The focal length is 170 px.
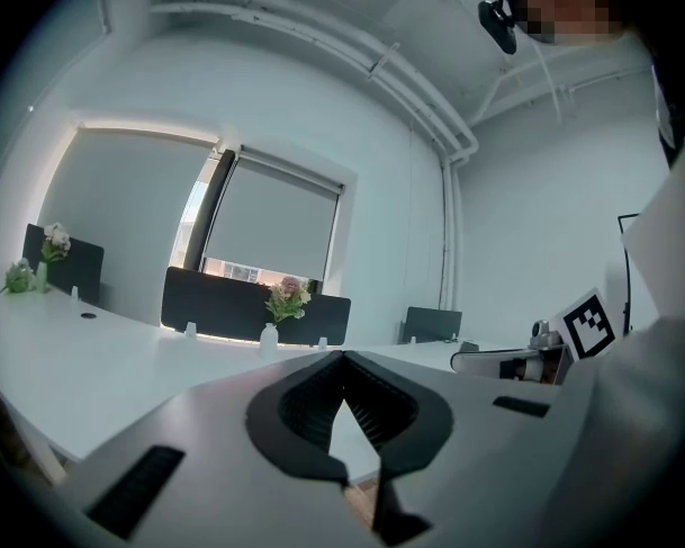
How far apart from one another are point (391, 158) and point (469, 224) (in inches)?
41.48

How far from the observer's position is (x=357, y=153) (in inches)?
38.19

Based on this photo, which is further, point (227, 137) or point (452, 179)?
point (452, 179)

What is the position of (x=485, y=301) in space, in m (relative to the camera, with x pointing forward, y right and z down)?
(1.252, 1.277, 0.247)

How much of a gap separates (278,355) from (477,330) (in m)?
1.615

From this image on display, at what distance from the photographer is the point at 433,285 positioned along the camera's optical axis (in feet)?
4.427

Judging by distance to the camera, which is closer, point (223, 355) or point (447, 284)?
point (223, 355)

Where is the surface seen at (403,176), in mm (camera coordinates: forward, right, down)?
(1188, 482, -774)

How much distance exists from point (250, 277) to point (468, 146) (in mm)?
2343

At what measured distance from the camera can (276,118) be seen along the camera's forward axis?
709 mm

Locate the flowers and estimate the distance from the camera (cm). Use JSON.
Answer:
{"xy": [286, 301], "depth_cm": 54.9}

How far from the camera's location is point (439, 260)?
1400 millimetres

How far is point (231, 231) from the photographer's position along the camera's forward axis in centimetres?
78.3

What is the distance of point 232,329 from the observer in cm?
56.4

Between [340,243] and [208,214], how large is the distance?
2.476ft

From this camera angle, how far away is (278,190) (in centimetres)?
90.3

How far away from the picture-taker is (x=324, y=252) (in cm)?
105.2

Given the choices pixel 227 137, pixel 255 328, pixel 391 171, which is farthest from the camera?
pixel 391 171
